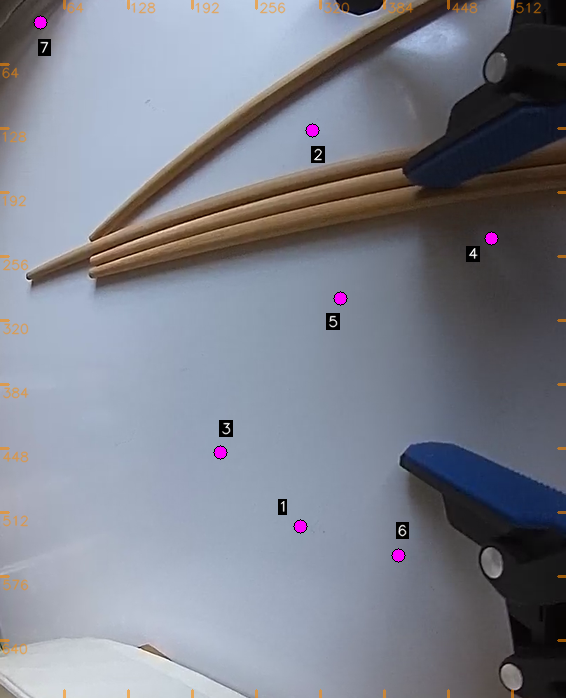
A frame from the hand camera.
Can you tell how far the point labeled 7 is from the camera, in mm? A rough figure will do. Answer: Roughly 243 millimeters.
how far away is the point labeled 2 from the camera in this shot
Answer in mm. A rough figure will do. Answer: Roughly 139 millimeters.
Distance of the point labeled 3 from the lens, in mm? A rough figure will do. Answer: Roughly 152 millimeters.
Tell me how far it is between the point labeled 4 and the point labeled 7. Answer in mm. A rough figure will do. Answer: Roughly 388 millimeters.
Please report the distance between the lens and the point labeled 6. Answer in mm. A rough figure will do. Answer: Roughly 124 millimeters.
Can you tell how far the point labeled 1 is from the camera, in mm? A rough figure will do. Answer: Roughly 139 millimeters.
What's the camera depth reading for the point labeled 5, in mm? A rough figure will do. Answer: Roughly 134 millimeters.
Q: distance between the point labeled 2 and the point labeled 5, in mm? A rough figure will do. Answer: Roughly 62 millimeters.
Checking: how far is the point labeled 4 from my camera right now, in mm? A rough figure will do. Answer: Roughly 114 millimeters.
